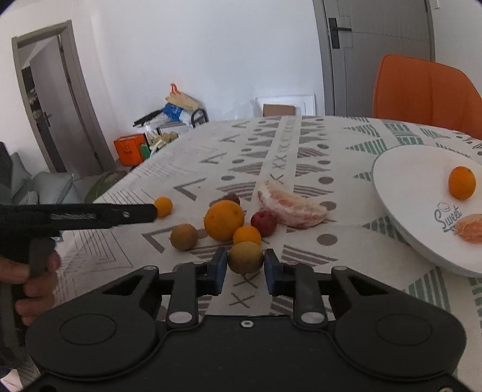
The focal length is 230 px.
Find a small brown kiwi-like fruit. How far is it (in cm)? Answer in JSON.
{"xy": [183, 238], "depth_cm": 20.3}
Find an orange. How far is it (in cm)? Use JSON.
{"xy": [225, 215], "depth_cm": 19.8}
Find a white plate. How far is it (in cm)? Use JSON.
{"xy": [410, 176], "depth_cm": 21.4}
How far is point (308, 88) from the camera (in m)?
1.47
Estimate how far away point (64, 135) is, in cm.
217.2
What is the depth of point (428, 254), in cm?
12.3
